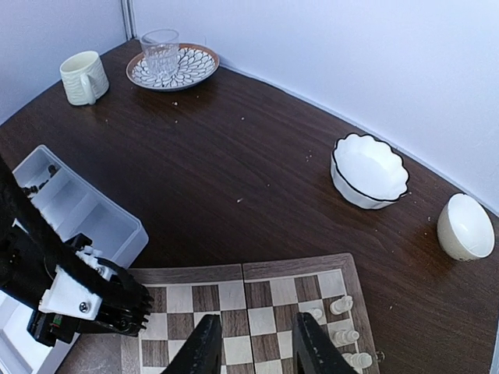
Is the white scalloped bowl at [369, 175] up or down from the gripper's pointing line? down
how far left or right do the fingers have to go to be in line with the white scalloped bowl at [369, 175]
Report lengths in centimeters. 19.7 cm to the right
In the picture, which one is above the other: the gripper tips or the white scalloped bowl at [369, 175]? the white scalloped bowl at [369, 175]
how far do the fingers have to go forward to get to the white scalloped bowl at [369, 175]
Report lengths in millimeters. 333 mm
